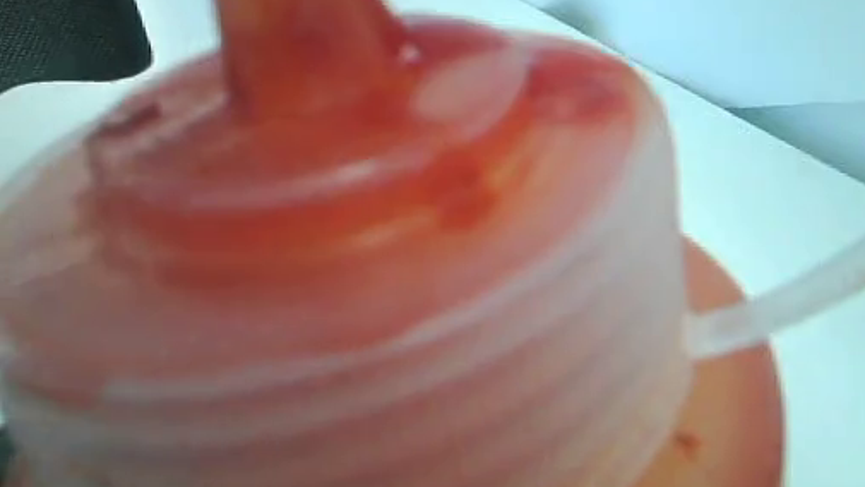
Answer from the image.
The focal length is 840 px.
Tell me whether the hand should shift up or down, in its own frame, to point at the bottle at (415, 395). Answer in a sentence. You'd move down.
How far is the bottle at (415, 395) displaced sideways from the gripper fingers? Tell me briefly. Maybe 4.2 centimetres left.
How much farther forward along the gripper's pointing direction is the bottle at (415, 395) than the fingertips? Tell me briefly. 13.6 centimetres.
